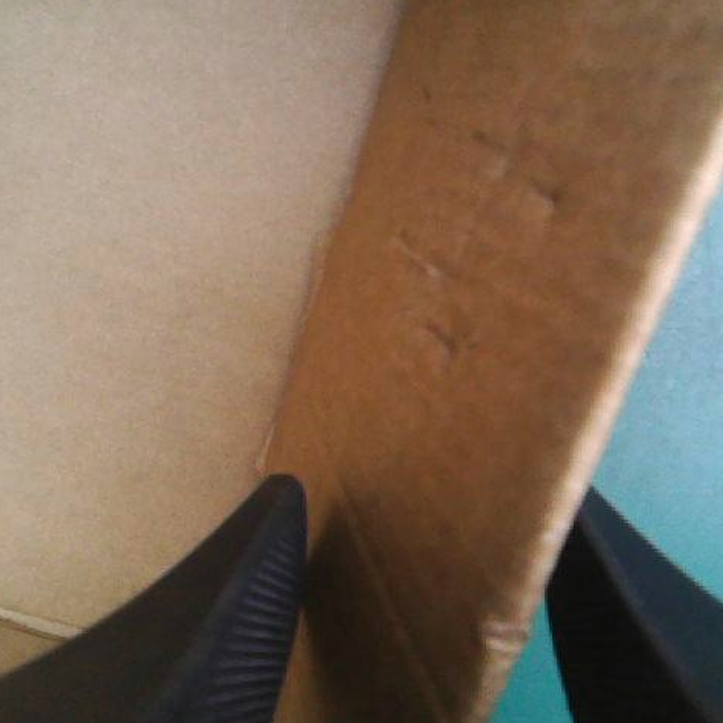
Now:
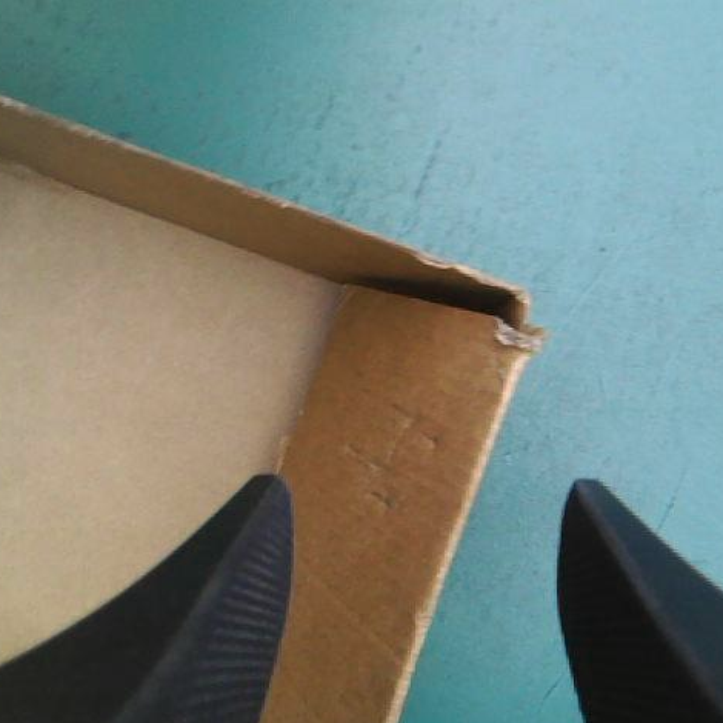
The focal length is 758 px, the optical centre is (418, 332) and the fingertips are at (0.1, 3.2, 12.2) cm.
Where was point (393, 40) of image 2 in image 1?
out of view
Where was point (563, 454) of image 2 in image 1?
out of view
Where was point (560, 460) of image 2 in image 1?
[721, 262]
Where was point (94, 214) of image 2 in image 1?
out of view
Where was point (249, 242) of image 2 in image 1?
out of view
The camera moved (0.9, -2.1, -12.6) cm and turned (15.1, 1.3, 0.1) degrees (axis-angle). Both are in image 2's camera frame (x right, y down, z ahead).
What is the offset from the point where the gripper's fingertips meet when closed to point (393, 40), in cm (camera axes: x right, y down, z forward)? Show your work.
In image 1: out of view, so can't triangulate
Depth ≈ 30.3 cm
Right of the camera = (x − centre x) × depth ÷ focal length = (393 − 418) × 30.3 ÷ 758 = -1.0 cm
Down from the camera = (y − centre y) × depth ÷ focal length = (40 − 332) × 30.3 ÷ 758 = -11.7 cm
Offset = (right, down, depth) − fingertips = (-1.0, -11.7, 30.3) − (0.1, 3.2, 12.2) = (-1.1, -14.9, 18.1) cm
Between the fingers? no
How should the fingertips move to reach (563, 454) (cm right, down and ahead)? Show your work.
In image 1: out of view, so can't triangulate
Depth ≈ 30.0 cm
Right of the camera = (x − centre x) × depth ÷ focal length = (563 − 418) × 30.0 ÷ 758 = 5.7 cm
Down from the camera = (y − centre y) × depth ÷ focal length = (454 − 332) × 30.0 ÷ 758 = 4.8 cm
Offset = (right, down, depth) − fingertips = (5.7, 4.8, 30.0) − (0.1, 3.2, 12.2) = (5.6, 1.6, 17.8) cm
Between the fingers? no
